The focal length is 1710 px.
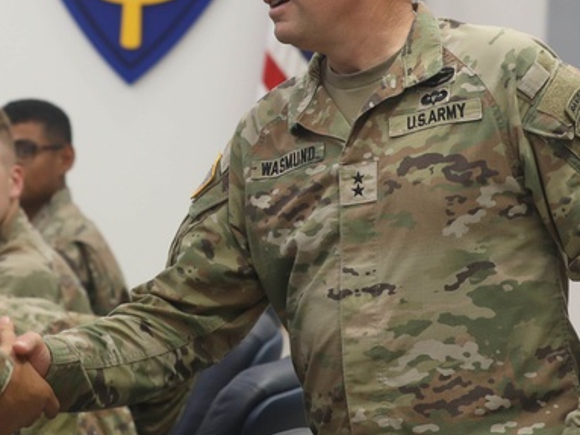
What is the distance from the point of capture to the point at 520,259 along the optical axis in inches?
85.9

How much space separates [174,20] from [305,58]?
442mm

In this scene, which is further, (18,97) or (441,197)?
(18,97)

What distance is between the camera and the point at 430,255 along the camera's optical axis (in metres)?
2.18

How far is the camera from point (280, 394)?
283 cm

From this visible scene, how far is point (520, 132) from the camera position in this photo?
2.16 metres

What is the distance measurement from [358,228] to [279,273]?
16 cm

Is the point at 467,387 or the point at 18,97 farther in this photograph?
the point at 18,97

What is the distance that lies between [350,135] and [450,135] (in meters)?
0.13

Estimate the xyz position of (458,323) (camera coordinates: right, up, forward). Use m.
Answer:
(0.21, -0.13, 2.16)

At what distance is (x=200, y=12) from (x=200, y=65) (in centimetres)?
17

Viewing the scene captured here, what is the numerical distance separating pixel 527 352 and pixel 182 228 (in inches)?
21.0

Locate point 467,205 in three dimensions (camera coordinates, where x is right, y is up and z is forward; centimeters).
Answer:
(22, 2, 217)

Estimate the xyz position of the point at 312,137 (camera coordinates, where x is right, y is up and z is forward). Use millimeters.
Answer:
(30, 106, 2265)

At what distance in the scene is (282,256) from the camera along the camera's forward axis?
228 centimetres

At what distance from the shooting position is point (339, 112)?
7.41 ft

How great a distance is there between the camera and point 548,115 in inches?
84.5

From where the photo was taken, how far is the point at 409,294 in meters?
2.17

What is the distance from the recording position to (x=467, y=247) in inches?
85.4

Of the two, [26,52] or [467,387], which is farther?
[26,52]

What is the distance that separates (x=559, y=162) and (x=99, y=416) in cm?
106
